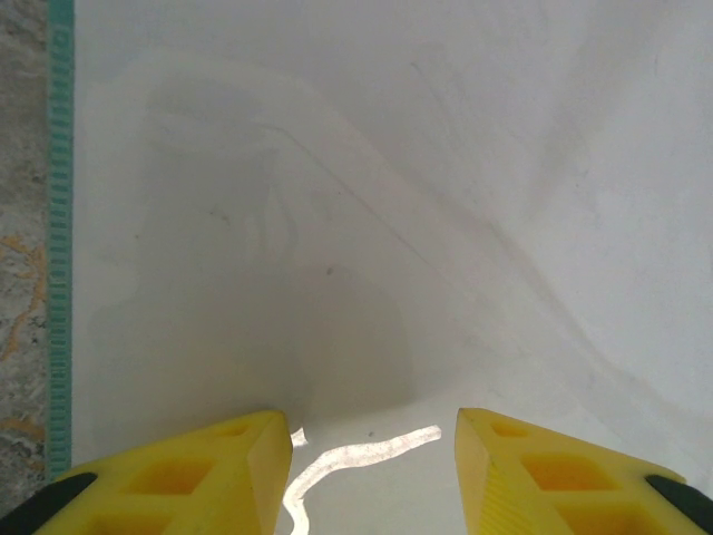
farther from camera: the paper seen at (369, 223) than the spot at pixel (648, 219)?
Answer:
No
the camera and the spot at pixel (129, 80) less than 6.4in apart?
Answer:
Yes
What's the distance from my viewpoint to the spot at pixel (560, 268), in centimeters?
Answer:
Approximately 11.0cm
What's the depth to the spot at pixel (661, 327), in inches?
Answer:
Approximately 5.0in
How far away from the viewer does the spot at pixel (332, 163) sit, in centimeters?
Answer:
Approximately 8.5cm
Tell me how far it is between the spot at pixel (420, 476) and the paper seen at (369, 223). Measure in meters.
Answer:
Approximately 0.065m
